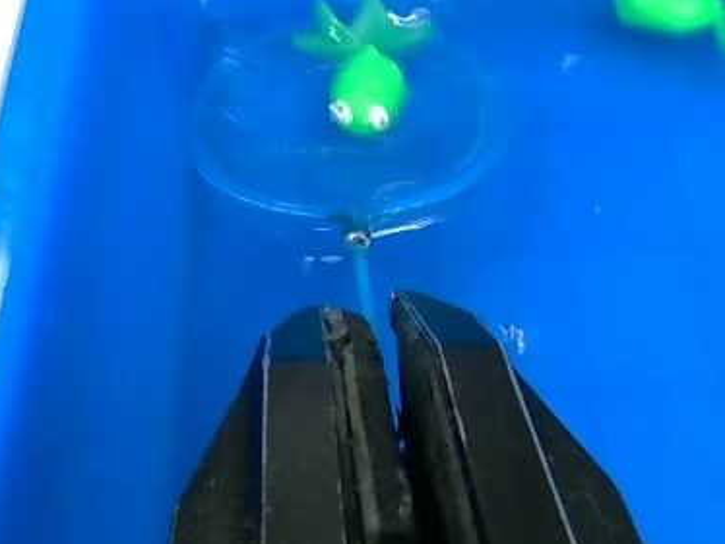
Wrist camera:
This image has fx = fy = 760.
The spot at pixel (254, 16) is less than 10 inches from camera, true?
yes

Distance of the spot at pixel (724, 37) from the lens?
8.0 inches

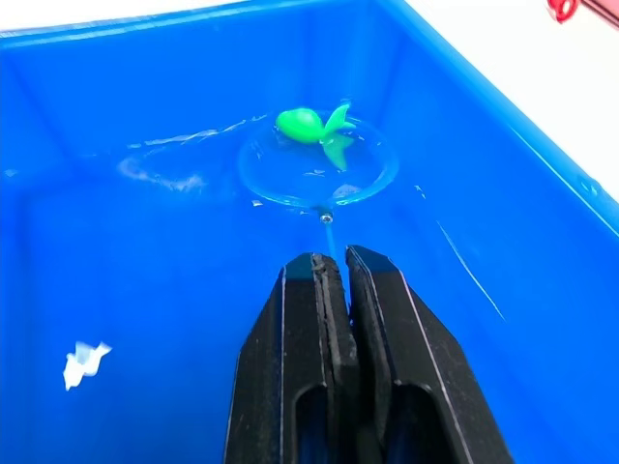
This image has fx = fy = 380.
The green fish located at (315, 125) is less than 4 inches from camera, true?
no

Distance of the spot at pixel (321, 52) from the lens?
7.5 inches

